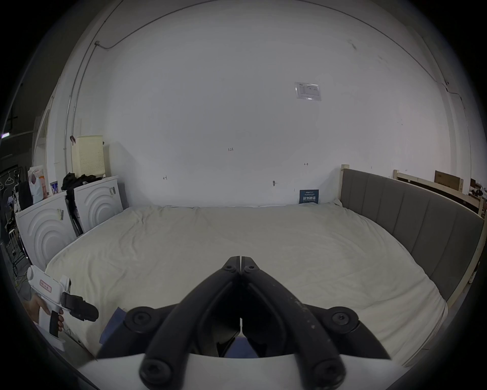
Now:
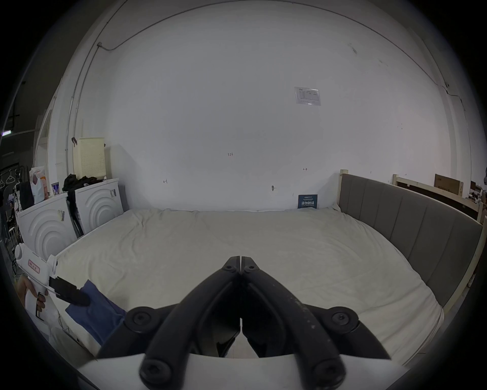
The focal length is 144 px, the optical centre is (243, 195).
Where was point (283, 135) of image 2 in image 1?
[283, 130]
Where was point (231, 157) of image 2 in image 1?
[232, 152]
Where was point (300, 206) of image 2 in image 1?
[301, 201]
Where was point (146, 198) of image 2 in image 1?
[146, 195]
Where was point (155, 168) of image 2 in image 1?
[154, 165]
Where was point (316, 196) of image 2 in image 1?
[317, 191]
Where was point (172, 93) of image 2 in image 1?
[171, 89]
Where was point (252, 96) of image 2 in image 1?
[252, 91]
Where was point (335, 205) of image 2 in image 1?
[337, 200]
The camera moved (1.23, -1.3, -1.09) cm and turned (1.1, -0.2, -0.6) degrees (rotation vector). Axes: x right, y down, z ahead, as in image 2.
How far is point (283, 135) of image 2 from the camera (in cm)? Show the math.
In image 1: (283, 130)
Lens distortion: too large to triangulate
Depth ≈ 106.7 cm
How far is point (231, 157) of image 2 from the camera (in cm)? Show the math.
In image 1: (232, 152)
Lens distortion: small
With the camera's turn undone = (232, 152) rotated by (-1.1, 0.2, 0.6) degrees = (233, 155)
Shift in x = 233 - 231 = 2 px, too small to triangulate
Depth ≈ 113.8 cm
